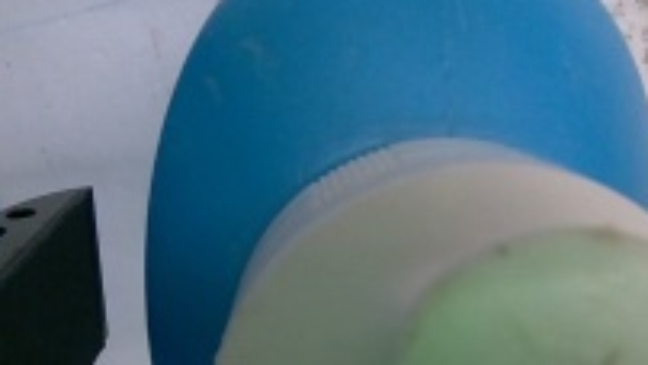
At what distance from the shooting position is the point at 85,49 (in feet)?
0.72

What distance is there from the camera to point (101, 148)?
0.740 feet

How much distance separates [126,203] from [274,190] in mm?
166

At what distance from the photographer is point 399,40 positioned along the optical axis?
0.08 metres

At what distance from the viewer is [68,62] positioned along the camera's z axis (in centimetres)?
22.0

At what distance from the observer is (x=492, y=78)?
0.08 meters

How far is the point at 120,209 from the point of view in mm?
230

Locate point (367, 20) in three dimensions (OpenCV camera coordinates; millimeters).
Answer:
(5, -18, 80)

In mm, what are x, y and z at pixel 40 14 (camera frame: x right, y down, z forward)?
(-88, -52, 217)

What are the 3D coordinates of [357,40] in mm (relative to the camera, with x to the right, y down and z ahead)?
(4, -16, 79)

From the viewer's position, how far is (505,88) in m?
0.08

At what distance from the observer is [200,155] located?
9.4 cm

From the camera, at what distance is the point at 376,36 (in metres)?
0.08
